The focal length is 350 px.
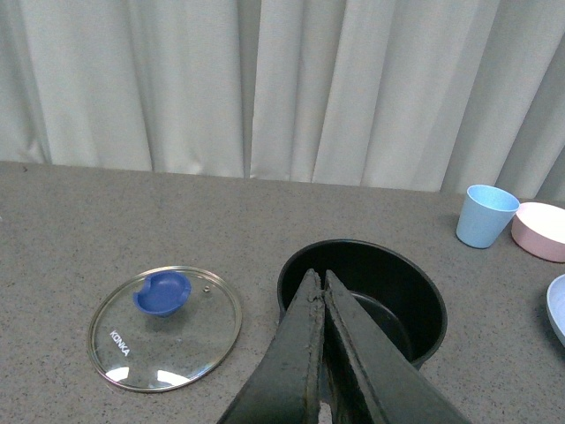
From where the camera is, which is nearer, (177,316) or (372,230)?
(177,316)

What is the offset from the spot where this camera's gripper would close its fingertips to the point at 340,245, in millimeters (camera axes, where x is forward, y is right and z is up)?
(318, 59, -14)

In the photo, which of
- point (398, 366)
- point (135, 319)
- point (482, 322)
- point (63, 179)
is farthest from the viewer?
point (63, 179)

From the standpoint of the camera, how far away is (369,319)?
0.08m

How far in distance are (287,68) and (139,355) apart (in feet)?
1.53

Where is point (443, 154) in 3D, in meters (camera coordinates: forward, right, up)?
(0.676, 0.311, 0.122)

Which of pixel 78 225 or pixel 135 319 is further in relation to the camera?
pixel 78 225

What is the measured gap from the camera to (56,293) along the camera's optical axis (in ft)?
1.43

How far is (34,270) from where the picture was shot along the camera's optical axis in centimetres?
46.5

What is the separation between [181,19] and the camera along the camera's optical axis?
0.55 m

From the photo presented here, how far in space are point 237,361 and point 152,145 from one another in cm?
47.4

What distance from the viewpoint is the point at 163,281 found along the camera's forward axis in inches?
15.58

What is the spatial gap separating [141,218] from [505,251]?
595mm

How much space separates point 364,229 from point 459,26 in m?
0.35

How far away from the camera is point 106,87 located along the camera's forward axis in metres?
0.61

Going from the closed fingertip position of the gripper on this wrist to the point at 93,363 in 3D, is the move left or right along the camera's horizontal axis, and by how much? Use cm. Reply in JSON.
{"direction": "left", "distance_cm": 20.1}

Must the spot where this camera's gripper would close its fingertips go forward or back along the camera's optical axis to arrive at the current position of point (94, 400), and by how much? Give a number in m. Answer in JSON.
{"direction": "forward", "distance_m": 0.229}

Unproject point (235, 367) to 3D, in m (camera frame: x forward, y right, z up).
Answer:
(0.369, -0.049, -0.157)

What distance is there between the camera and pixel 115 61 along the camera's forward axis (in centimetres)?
58.3

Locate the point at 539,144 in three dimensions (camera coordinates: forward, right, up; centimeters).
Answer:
(66.1, 48.8, 13.8)

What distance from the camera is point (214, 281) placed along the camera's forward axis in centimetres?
46.1

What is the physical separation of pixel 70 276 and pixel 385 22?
580 mm

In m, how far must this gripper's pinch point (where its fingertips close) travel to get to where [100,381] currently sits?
0.34

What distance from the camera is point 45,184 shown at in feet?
2.10

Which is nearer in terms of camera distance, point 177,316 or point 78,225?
point 177,316

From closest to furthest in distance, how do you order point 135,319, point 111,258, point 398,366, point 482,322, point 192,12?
1. point 398,366
2. point 135,319
3. point 482,322
4. point 111,258
5. point 192,12

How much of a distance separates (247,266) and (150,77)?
37.9 cm
